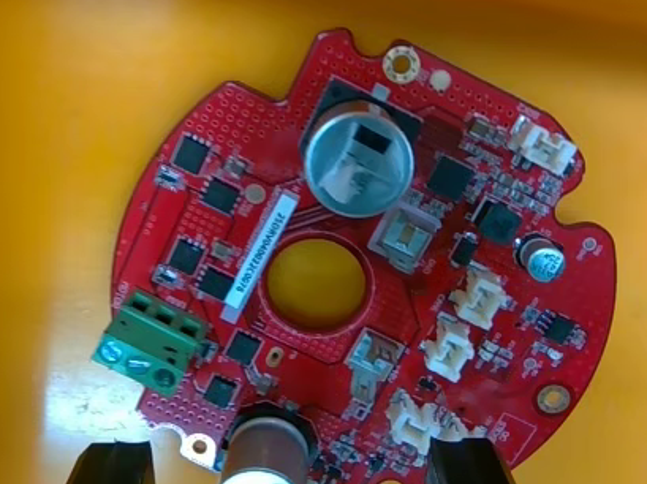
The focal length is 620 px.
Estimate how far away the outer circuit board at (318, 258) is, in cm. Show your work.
True span: about 9.1 cm
Edge pixels: (144, 172), (583, 391)
Apparent span = sqrt((583 - 144)^2 + (391 - 172)^2) = 491 px
Distance = focal length * true span / apparent span = 620 * 9.1 / 491 = 11.5 cm
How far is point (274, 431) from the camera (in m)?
0.117
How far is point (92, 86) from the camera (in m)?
0.108
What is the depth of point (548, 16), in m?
0.110
